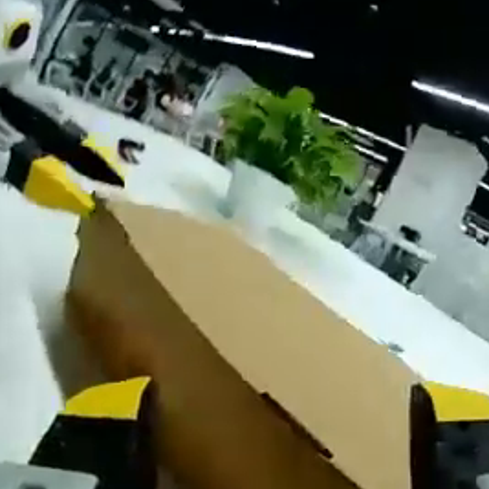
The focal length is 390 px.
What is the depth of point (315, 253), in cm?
110.7
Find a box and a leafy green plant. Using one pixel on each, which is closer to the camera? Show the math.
Box: pixel (281, 402), depth ≈ 15.1 cm
Leafy green plant: pixel (275, 132), depth ≈ 80.7 cm
Comparison: 15.1 < 80.7
Closer to the camera: box
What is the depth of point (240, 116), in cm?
87.1
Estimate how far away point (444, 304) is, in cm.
112.5
